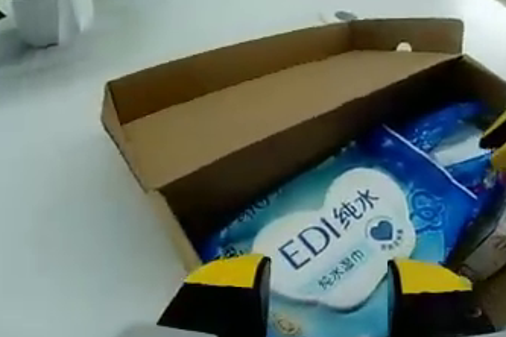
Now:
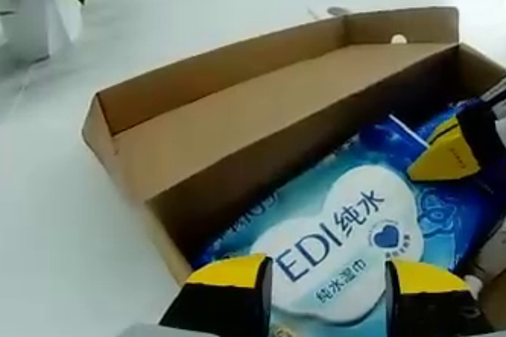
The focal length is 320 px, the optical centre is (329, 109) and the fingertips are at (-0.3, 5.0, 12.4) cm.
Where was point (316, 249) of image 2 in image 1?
[317, 240]
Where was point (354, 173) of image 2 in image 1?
[352, 174]
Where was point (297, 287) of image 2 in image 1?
[299, 275]
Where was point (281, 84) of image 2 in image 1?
[290, 83]
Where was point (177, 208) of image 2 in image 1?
[187, 196]
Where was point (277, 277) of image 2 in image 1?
[277, 272]
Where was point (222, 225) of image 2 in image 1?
[229, 215]
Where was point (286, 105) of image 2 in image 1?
[293, 104]
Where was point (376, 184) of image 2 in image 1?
[371, 184]
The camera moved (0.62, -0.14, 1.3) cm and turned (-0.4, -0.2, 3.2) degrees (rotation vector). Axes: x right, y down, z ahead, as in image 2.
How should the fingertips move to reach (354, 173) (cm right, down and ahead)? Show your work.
Same point in image 1: (352, 174)
Lens distortion: small
Corrected for the turn = (352, 174) rotated by (0.4, 0.2, -3.2) degrees = (357, 170)
Disparity in x = 357 - 354 = 3 px, too small to triangulate
Depth by eye ≈ 19.8 cm
Right of the camera = (x - centre x) × depth / focal length = (354 - 329) × 19.8 / 320 = 1.5 cm
Down from the camera = (y - centre y) × depth / focal length = (173 - 109) × 19.8 / 320 = 4.0 cm
Offset = (right, down, depth) - fingertips = (1.5, 4.0, 19.8) - (-0.3, 5.0, 12.4) = (1.8, -1.0, 7.4) cm
Between the fingers? no
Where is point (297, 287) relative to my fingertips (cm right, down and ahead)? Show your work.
Same point in image 1: (299, 275)
Lens distortion: too large to triangulate
Depth by eye ≈ 14.8 cm
Right of the camera ≈ -1.7 cm
Down from the camera ≈ 9.3 cm
Offset = (right, down, depth) - fingertips = (-1.7, 9.3, 14.8) - (-0.3, 5.0, 12.4) = (-1.4, 4.3, 2.4) cm
Between the fingers? no
